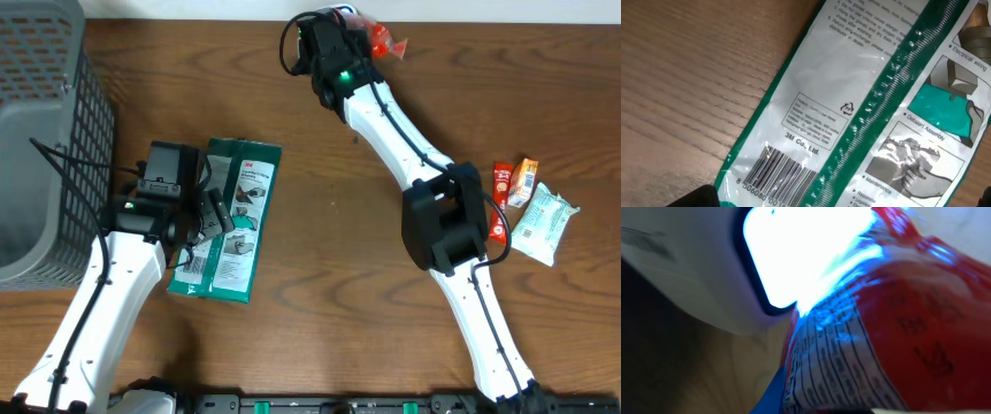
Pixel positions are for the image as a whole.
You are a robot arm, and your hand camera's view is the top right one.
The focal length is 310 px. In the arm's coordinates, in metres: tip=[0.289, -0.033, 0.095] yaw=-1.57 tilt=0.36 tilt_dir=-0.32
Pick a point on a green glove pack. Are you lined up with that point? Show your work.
Green glove pack: at (921, 84)
Spot straight below the gripper: (827, 131)
Offset right in the picture ≈ 0.055 m
Offset up in the picture ≈ 0.028 m
Picture right, in the arm's axes = (cos(yaw), sin(yaw)) = (cos(-1.57), sin(-1.57)) = (0.001, -1.000)
Picture up, in the arm's axes = (-sin(yaw), cos(yaw)) = (1.000, 0.001)
Move = offset right × picture right + offset up × picture up = 0.055 × (0.001, -1.000) + 0.028 × (1.000, 0.001) = (0.028, -0.055) m
New position = tip + move = (0.289, -0.033) + (0.028, -0.055) = (0.317, -0.088) m
Distance to move = √(0.028² + (-0.055)²) = 0.062 m
Lined up (within 0.02 m)? 0.062 ≥ 0.02, so no
